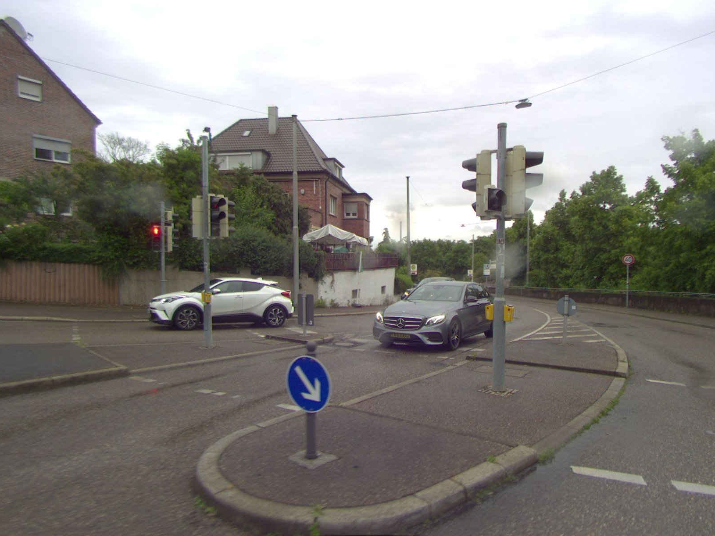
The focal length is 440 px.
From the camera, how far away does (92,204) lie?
56.6 feet

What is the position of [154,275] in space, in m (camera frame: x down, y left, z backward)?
(0.32, 8.47, -18.61)

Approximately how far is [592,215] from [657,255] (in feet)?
27.1

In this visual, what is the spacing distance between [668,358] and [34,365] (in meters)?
11.6

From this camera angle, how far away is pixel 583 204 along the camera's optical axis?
105 ft

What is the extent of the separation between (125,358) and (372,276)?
18.9 metres

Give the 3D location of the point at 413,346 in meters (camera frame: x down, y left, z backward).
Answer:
(1.58, -1.18, -9.22)

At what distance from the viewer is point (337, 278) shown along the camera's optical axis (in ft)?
78.5

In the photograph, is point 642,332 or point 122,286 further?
point 122,286

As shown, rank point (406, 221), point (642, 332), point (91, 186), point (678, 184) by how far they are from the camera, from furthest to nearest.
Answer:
point (406, 221)
point (678, 184)
point (91, 186)
point (642, 332)

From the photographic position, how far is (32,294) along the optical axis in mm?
17763

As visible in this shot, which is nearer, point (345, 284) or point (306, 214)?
point (345, 284)

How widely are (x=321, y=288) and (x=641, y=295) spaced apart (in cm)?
1816

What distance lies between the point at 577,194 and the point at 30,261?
1356 inches

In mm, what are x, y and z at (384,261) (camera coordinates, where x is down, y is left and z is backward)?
(-413, -1711, -27990)

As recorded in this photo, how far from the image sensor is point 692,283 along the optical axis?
72.4 feet

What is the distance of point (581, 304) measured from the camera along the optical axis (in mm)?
27572

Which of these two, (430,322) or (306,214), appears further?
(306,214)

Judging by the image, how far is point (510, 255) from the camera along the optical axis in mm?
50907

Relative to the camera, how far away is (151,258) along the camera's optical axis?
725 inches

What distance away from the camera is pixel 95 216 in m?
17.4

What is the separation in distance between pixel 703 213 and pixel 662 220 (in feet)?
6.01

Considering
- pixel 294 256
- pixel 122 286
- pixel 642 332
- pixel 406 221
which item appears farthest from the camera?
pixel 406 221
